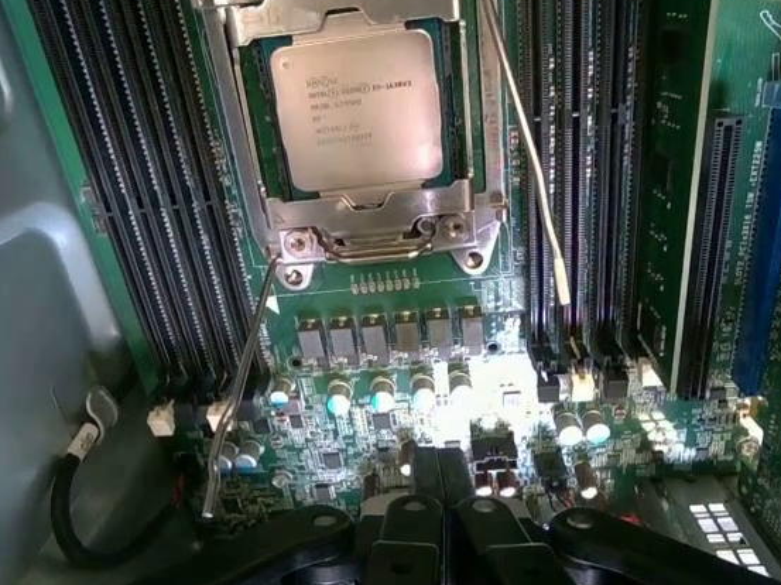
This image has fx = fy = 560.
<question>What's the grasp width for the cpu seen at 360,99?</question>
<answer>The cpu seen at 360,99: about 4.3 cm.</answer>
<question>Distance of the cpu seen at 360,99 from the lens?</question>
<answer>Depth: 14.6 cm.</answer>
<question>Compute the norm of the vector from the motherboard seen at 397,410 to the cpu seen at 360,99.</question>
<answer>Approximately 10.7 cm.</answer>
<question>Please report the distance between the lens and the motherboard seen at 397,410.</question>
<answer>The depth is 19.9 cm.</answer>
